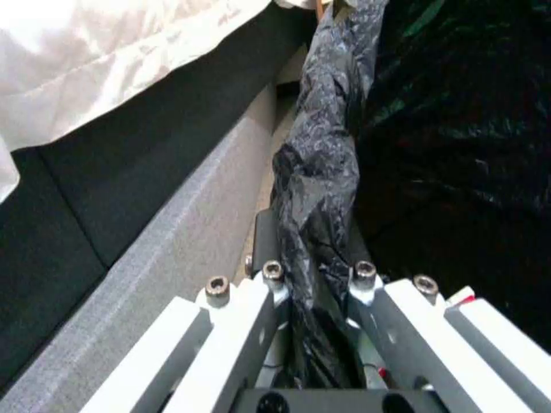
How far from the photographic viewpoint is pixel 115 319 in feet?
0.981

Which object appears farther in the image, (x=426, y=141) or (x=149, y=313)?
(x=149, y=313)

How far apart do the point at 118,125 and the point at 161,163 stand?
0.254 ft

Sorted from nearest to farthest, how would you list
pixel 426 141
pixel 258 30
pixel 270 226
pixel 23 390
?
pixel 270 226 → pixel 426 141 → pixel 23 390 → pixel 258 30

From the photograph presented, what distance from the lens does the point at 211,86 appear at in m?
0.491

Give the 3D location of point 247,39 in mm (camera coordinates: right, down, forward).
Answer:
(-60, -263, 593)

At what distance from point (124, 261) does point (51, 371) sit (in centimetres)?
10.9

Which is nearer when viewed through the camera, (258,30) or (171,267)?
(171,267)

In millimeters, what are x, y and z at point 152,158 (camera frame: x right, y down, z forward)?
(-168, -49, 383)

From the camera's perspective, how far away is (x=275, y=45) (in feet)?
2.449

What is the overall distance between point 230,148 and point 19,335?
37.5 cm

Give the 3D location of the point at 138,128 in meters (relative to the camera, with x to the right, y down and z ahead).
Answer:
(-0.175, -0.074, 0.356)

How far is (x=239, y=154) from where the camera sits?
59.8cm

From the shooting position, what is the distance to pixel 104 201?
1.062 ft

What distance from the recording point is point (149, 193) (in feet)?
1.261

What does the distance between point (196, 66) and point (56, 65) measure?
0.241m

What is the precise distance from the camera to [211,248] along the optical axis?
1.537ft

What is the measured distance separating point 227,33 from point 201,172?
0.600 ft

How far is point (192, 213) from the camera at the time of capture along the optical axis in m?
0.422

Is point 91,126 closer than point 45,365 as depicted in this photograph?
No

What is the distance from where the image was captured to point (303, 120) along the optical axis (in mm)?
123

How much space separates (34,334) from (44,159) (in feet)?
0.408

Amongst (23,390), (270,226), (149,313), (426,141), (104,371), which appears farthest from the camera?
(149,313)
